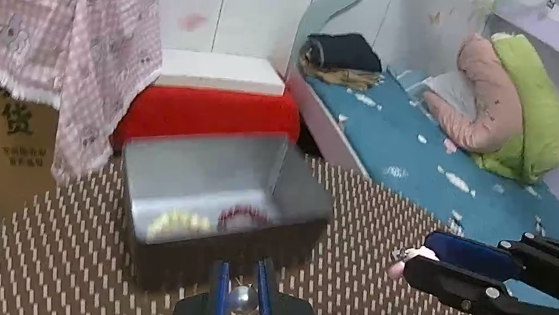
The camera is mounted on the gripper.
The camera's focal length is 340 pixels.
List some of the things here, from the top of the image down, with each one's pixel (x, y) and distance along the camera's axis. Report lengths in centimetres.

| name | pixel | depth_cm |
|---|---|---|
| white box | [180, 68] | 129.9 |
| pink pillow | [499, 118] | 107.6 |
| gray open box | [207, 176] | 30.3 |

